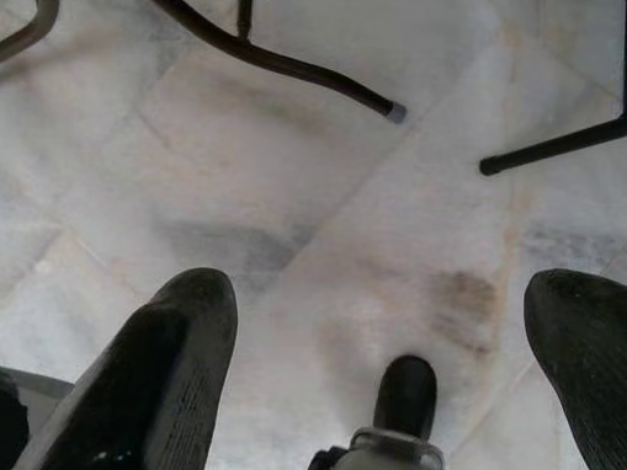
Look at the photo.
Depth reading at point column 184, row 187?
700 millimeters

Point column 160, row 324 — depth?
70 millimeters

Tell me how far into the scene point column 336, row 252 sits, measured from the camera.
668 millimeters

